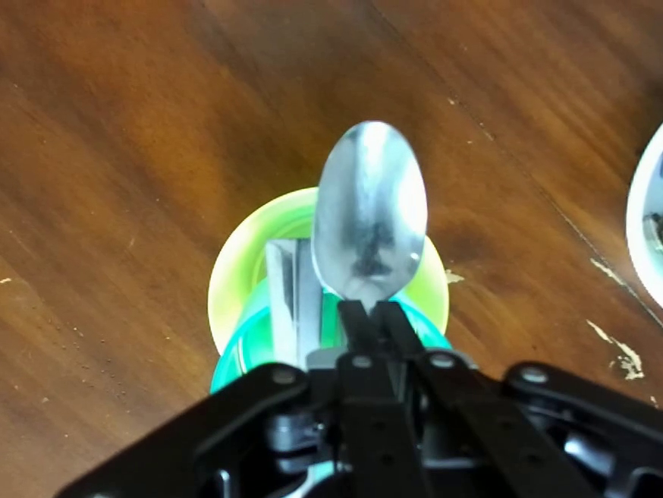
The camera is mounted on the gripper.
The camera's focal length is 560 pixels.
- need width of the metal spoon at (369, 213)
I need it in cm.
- Probably around 3.3 cm.
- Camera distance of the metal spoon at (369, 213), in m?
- I'd estimate 0.162 m.
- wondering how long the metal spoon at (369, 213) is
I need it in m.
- 0.052 m end to end.
